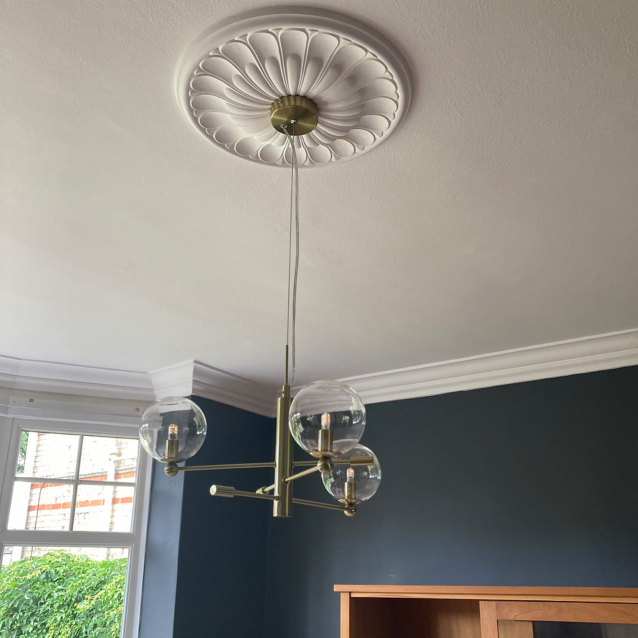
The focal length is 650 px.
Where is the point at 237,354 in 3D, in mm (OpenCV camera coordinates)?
(-418, 180, 3330)

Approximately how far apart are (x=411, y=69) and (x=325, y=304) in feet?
4.39

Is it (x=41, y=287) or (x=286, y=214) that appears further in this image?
(x=41, y=287)

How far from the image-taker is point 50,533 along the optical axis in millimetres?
3330

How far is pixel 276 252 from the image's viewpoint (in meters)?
2.29

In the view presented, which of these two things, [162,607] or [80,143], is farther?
[162,607]

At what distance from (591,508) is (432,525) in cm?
77

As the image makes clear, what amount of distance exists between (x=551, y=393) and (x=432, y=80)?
2.11 m

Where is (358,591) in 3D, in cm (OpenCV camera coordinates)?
(17, 117, 281)

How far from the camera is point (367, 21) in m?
1.36

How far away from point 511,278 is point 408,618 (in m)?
1.78

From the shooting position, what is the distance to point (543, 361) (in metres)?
3.18

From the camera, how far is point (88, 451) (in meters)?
3.58

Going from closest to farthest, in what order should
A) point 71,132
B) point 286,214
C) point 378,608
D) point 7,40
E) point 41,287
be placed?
point 7,40 < point 71,132 < point 286,214 < point 41,287 < point 378,608

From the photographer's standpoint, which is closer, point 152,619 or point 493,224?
point 493,224

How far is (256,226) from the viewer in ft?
6.96

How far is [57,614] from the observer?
327 cm

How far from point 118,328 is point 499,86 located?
2089 millimetres

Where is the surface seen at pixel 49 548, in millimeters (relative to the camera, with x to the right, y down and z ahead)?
(-1375, 1170, 3334)

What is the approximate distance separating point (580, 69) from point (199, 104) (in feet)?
2.88

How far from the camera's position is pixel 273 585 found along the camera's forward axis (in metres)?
3.70

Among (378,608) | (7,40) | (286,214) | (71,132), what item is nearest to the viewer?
(7,40)

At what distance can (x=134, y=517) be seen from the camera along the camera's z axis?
354 centimetres
